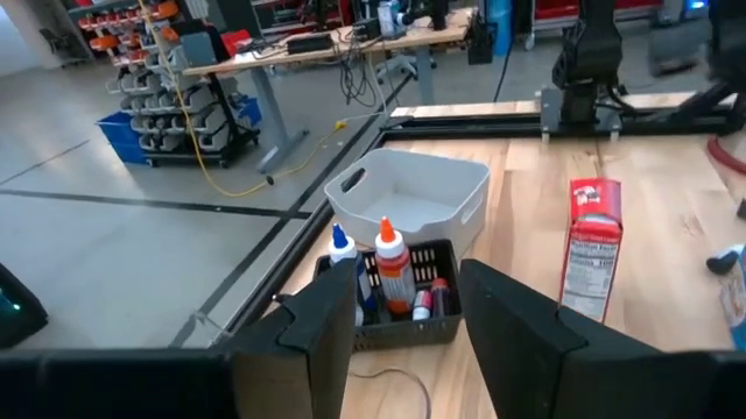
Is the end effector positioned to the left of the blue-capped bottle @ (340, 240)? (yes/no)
No.
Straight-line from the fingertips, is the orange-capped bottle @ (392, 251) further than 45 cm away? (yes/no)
No.
